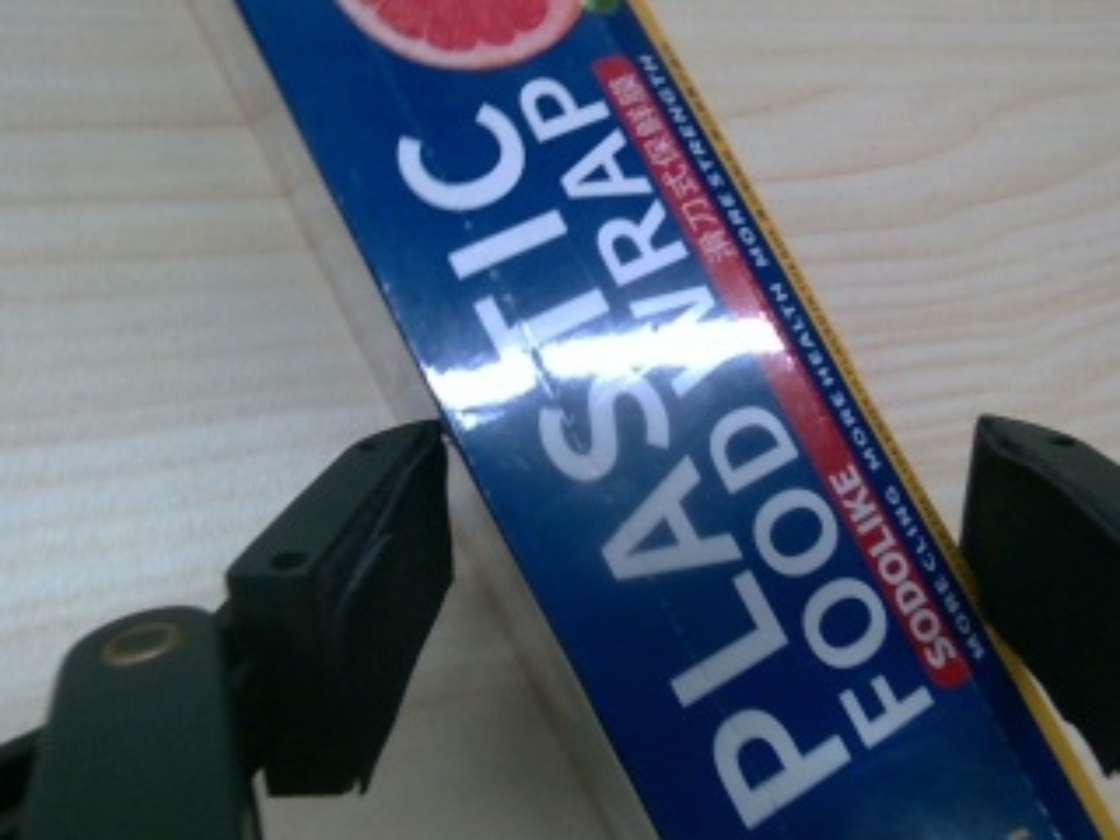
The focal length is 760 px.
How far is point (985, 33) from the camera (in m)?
0.20
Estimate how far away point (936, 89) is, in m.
0.19
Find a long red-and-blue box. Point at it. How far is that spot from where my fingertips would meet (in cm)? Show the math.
Where the fingertips would meet: pixel (698, 470), depth ≈ 11.4 cm
Long red-and-blue box: pixel (817, 708), depth ≈ 8.4 cm
Ahead = object depth − fingertip depth = 8.4 − 11.4 = -3.0 cm
Right of the fingertips ≈ 1.1 cm
Down from the fingertips ≈ 2.4 cm
Straight-line distance = √(ahead² + right² + down²) = √((-3.0)² + 1.1² + 2.4²) = 4.0 cm
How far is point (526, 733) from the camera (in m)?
0.12
